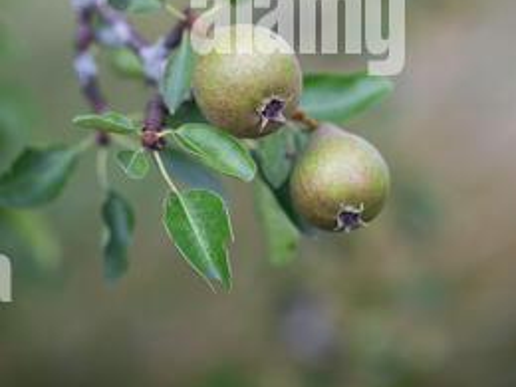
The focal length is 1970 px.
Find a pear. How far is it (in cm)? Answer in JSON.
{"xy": [247, 80], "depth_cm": 59.4}
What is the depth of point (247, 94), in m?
0.596
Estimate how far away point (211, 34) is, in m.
0.619
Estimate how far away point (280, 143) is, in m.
0.645
